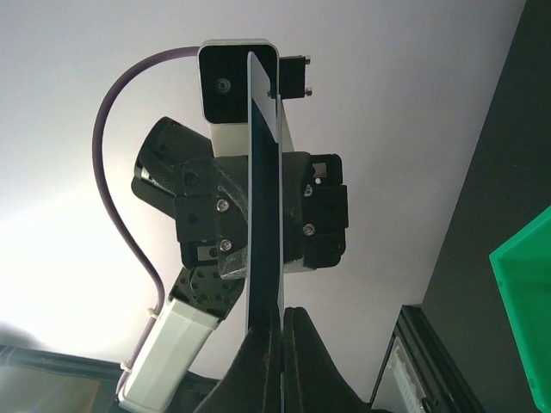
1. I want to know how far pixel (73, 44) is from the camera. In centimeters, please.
about 58.7 cm
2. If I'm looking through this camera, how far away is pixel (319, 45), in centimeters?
about 57.3 cm
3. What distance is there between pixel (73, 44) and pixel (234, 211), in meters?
about 0.601 m
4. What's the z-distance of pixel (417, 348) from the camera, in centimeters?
about 61.8 cm
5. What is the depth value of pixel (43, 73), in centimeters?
about 60.5 cm
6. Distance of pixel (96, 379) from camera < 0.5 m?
no
